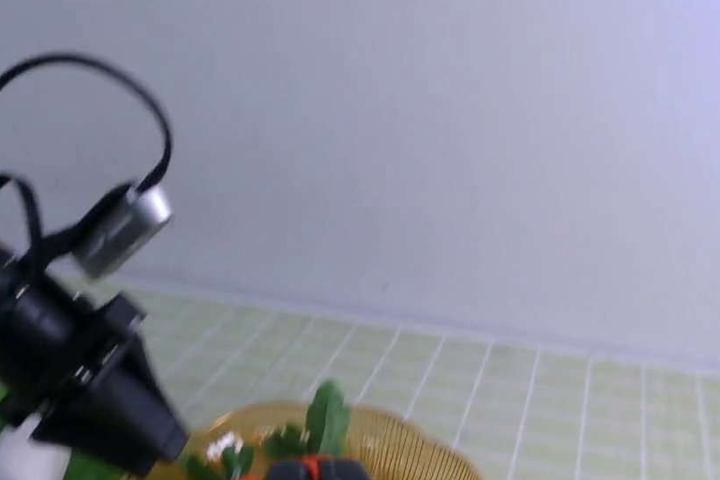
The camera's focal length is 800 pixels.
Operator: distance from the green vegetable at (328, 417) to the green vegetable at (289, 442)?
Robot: 3.6 cm
